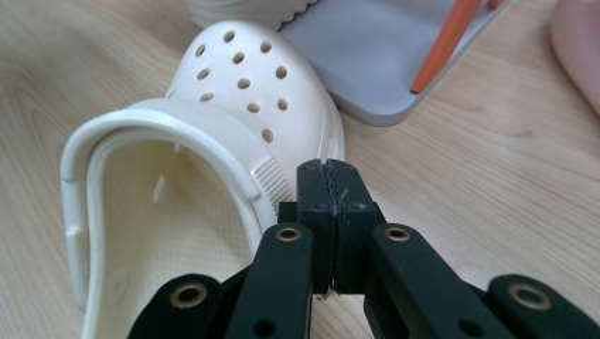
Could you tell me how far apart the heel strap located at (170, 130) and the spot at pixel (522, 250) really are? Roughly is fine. 18 cm
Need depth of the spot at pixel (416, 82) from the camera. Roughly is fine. 21 cm
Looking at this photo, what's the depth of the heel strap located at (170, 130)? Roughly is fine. 9 cm
